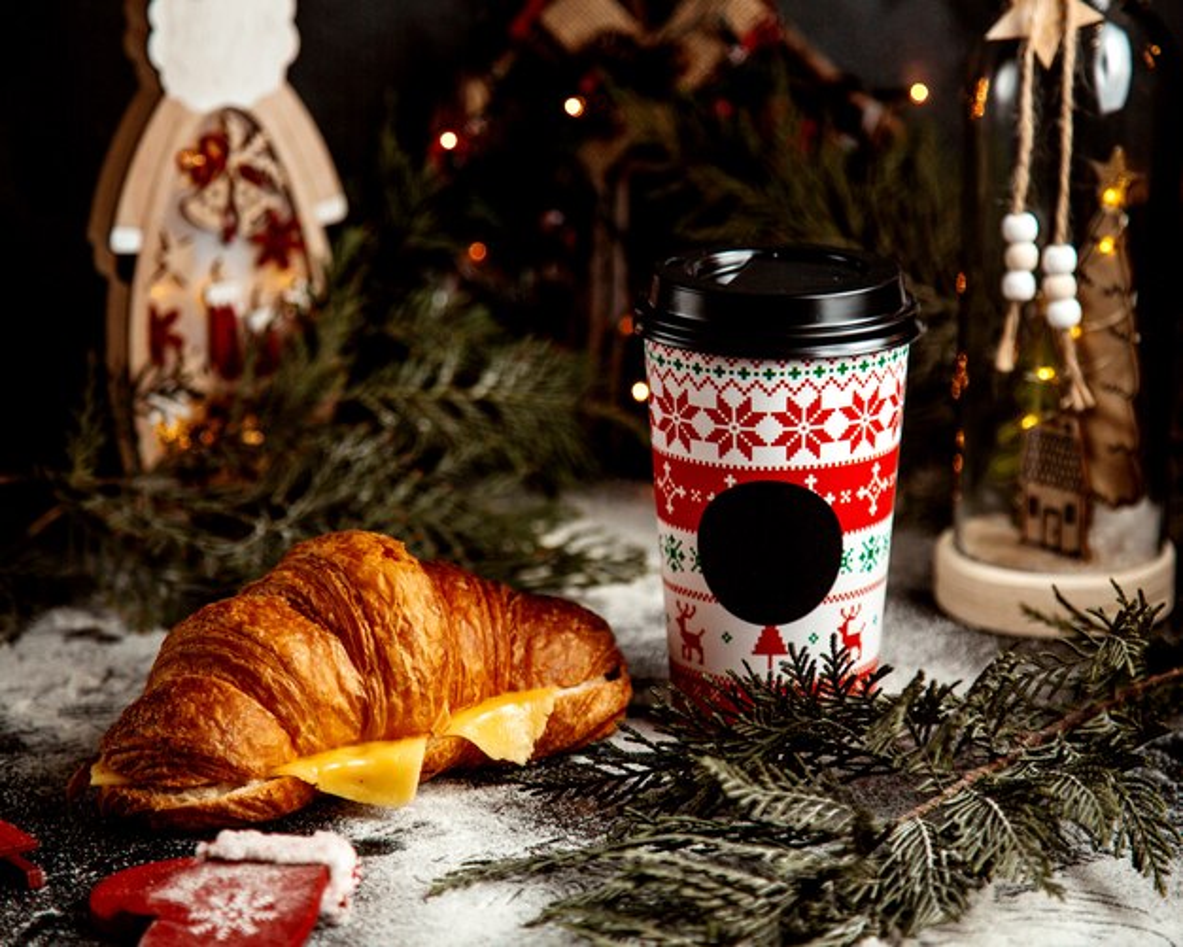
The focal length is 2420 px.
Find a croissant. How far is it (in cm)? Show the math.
Location: (346, 679)
Endpoints: (101, 743), (603, 622)
Size in pixels = √((603 - 101)² + (743 - 622)²) = 516 px
Real size ≈ 16.2 cm
Distance = focal length × real size / size in pixels = 2420 × 16.2 / 516 = 76.0 cm
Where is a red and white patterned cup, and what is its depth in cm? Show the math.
Location: (773, 450)
Endpoints: (762, 673), (785, 250)
Size in pixels = √((785 - 762)² + (673 - 250)²) = 424 px
Real size ≈ 13.8 cm
Distance = focal length × real size / size in pixels = 2420 × 13.8 / 424 = 78.8 cm
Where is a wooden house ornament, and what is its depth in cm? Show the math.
Location: (1055, 486)
Endpoints: (1051, 420), (1061, 552)
Size in pixels = √((1061 - 1051)² + (552 - 420)²) = 132 px
Real size ≈ 5.0 cm
Distance = focal length × real size / size in pixels = 2420 × 5.0 / 132 = 91.7 cm
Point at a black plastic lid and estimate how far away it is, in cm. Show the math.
Location: (777, 301)
Endpoints: (641, 305), (913, 305)
Size in pixels = 913 - 641 = 272 px
Real size ≈ 8.7 cm
Distance = focal length × real size / size in pixels = 2420 × 8.7 / 272 = 77.4 cm
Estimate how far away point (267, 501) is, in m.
0.97
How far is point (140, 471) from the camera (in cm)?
96.5
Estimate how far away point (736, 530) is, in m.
0.79
